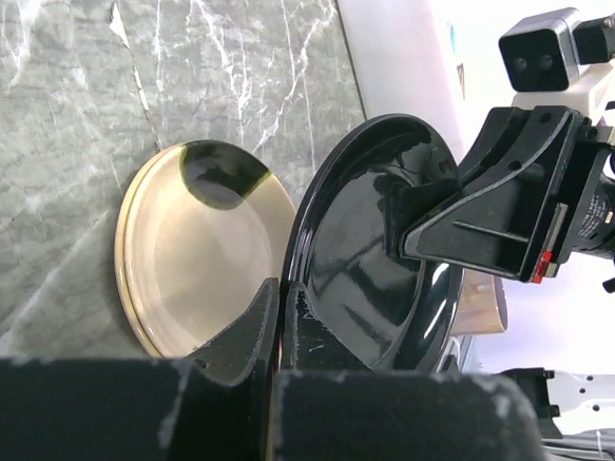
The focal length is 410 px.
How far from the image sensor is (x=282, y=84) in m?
0.39

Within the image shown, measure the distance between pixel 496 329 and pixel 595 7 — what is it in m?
0.53

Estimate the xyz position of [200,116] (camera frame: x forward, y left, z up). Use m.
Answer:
(0.289, 0.074, 0.079)

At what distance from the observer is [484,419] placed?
0.03 meters

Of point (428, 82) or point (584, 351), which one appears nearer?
point (428, 82)

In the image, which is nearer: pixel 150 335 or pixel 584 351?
pixel 150 335

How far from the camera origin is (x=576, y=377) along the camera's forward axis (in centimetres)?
49.8

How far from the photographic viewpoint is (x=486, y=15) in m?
0.71

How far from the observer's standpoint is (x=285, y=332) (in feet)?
0.32

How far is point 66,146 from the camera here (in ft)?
0.67

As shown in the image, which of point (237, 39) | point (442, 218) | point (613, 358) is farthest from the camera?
point (613, 358)

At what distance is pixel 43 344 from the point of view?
17.6 centimetres

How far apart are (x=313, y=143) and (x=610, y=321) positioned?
0.67m

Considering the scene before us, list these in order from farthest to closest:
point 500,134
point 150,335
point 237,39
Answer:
point 237,39
point 500,134
point 150,335

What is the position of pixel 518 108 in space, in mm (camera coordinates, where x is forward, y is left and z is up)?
(252, -128, 74)

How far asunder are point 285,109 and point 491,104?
50.4cm

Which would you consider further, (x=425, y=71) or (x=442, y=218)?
(x=425, y=71)

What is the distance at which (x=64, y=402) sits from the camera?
31 mm

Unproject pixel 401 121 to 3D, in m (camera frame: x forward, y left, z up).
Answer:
(0.194, -0.044, 0.051)

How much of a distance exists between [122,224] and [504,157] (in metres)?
0.21

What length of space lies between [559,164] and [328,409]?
24.7 centimetres

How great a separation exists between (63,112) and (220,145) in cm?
8.7

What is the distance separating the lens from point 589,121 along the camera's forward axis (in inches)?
9.18
